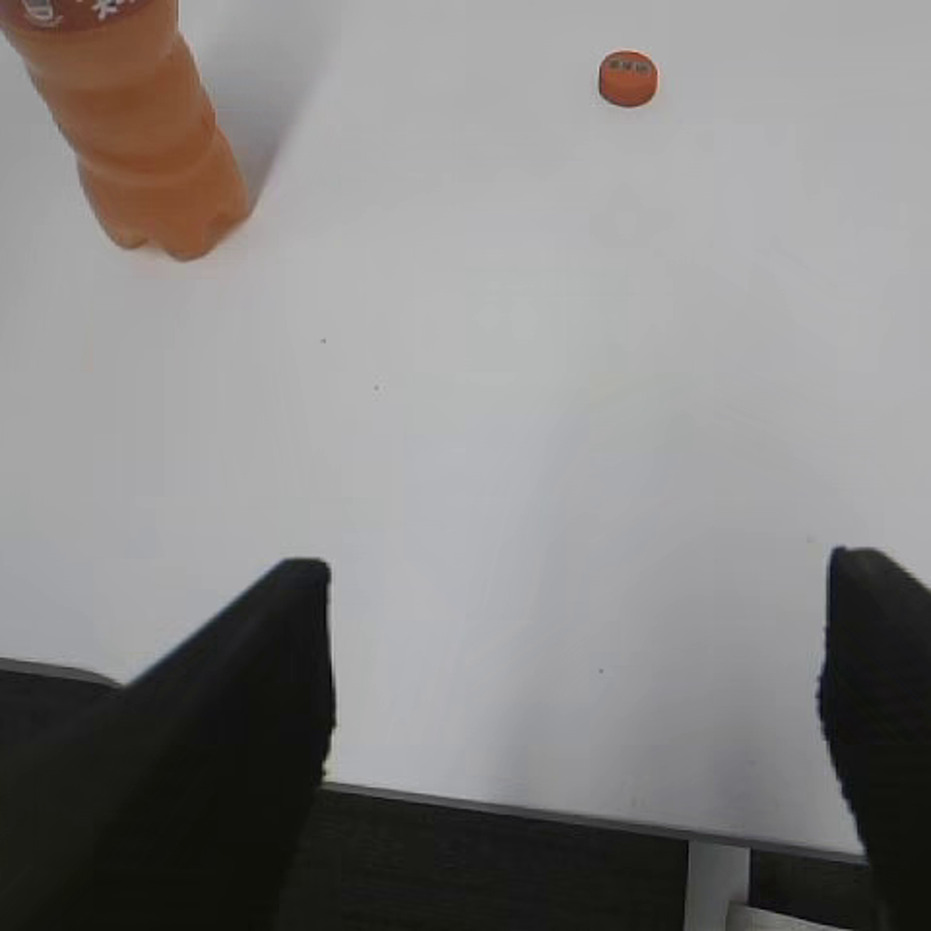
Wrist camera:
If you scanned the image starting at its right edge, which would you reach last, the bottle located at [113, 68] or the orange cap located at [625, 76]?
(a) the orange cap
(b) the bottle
(b) the bottle
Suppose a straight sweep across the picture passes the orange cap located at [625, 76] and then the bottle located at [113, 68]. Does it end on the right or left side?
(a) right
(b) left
(b) left
